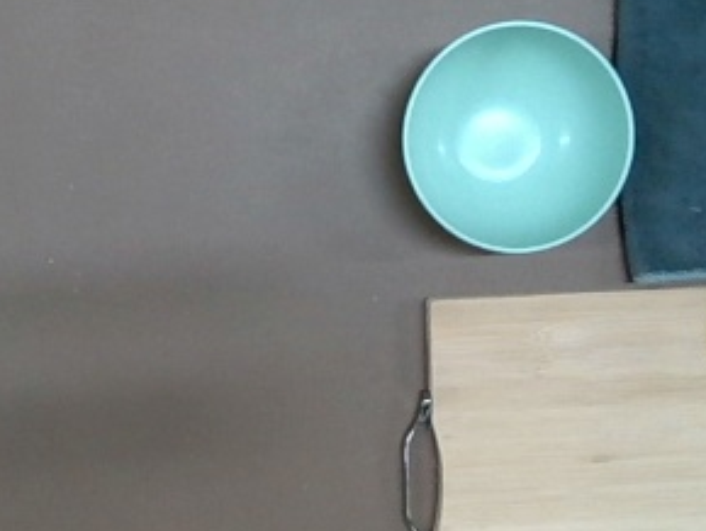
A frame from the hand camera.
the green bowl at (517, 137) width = 13.2 centimetres
